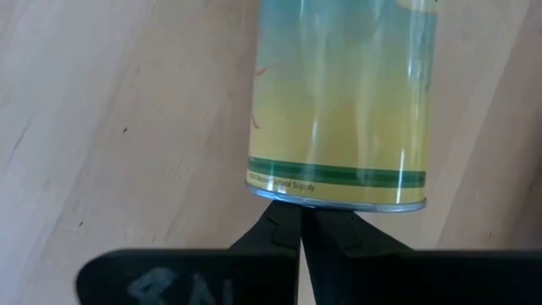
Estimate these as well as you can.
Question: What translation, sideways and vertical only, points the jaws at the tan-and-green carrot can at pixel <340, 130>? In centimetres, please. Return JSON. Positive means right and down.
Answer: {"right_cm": 1.0, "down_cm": -3.3}

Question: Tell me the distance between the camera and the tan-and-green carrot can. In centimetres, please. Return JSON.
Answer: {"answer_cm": 8.1}

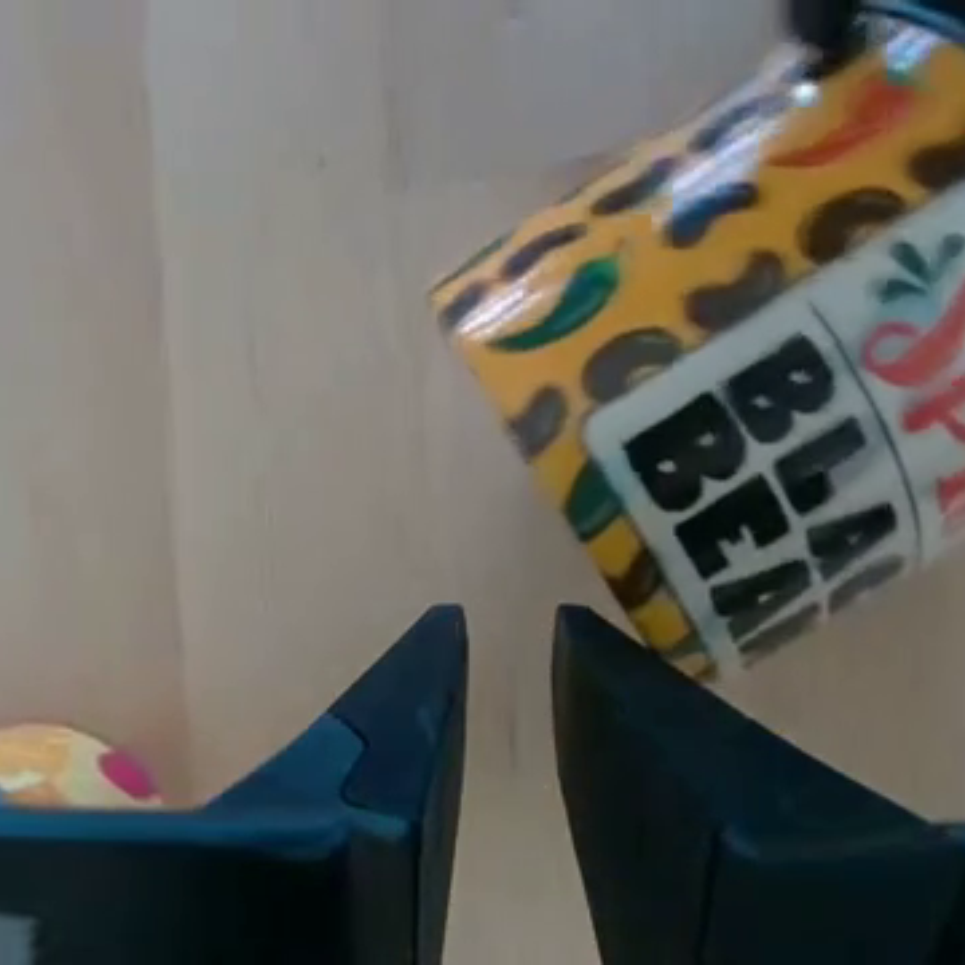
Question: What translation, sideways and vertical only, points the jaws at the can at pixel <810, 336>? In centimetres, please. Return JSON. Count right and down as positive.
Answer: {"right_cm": 2.6, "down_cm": -4.1}

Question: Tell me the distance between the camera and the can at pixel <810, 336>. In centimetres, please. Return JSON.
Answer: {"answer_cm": 8.0}

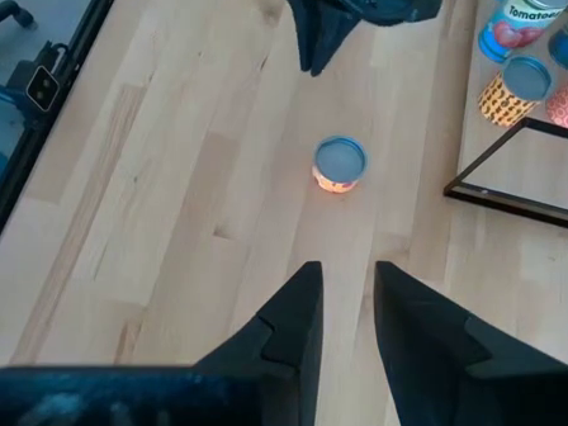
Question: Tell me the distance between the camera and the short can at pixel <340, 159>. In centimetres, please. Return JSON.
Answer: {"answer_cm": 50.3}

